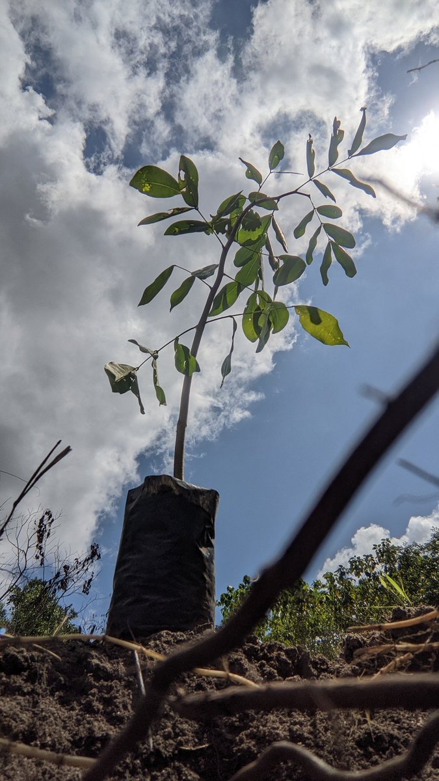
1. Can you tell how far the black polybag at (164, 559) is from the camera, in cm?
53.4 centimetres
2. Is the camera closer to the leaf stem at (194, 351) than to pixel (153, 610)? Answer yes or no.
no
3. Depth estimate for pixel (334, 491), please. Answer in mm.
198 millimetres
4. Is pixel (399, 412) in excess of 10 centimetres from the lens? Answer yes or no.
yes
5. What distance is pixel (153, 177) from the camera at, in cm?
68.0 centimetres
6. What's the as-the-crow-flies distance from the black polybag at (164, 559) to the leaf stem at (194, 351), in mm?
278 millimetres
